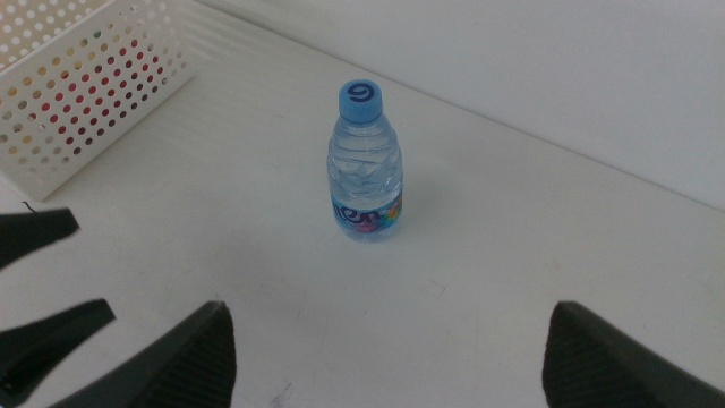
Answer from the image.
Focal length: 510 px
**Question:** How far is the bottle located at column 365, row 164 from me, looking through this camera? I need it in inches. A rough figure will do. Spell it out.
**Answer:** Sixteen inches

